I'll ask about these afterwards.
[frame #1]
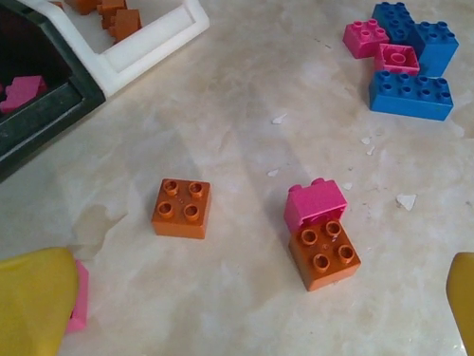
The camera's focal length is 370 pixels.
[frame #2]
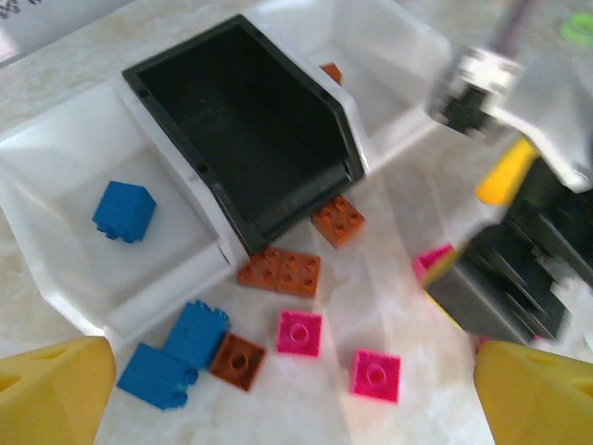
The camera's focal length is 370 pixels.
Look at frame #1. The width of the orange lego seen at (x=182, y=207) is 0.032 m.
